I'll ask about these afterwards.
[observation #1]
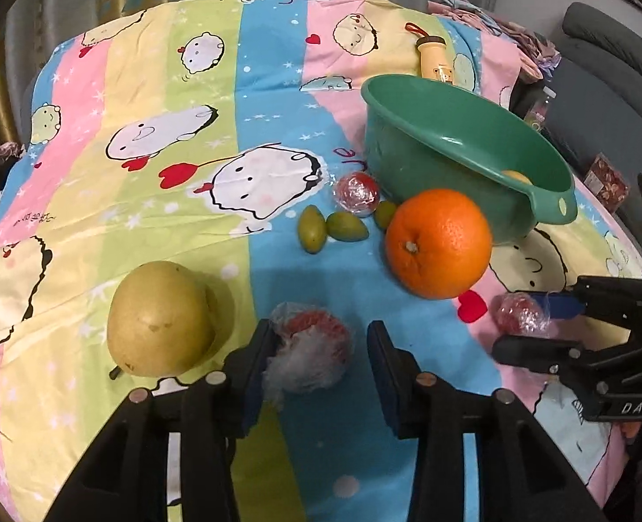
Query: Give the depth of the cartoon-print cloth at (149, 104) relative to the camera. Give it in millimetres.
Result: 331 millimetres
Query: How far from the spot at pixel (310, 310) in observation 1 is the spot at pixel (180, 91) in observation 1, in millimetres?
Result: 449 millimetres
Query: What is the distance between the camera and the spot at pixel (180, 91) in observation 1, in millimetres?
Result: 345 millimetres
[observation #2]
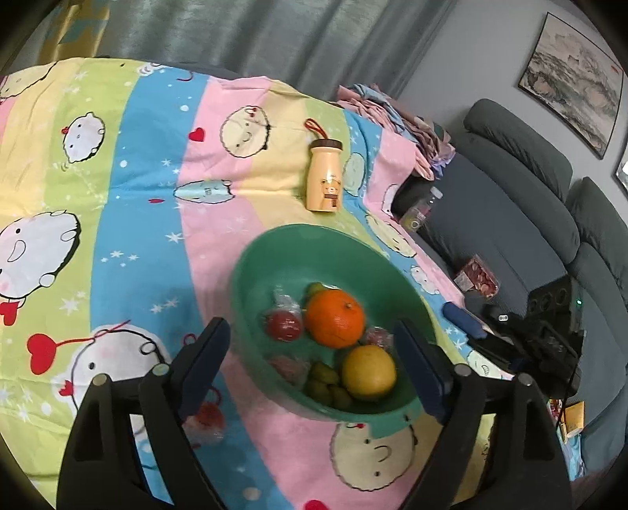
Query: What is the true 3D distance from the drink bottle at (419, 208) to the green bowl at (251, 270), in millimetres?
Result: 619 millimetres
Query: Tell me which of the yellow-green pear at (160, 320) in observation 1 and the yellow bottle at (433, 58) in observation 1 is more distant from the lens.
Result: the yellow bottle
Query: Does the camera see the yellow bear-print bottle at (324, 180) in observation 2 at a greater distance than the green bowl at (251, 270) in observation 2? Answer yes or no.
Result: yes
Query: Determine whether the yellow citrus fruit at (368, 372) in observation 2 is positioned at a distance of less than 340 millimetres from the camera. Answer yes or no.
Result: yes
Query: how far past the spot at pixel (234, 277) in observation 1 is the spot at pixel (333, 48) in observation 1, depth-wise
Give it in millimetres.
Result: 209 millimetres
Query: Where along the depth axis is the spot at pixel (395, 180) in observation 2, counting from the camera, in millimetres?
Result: 648 millimetres
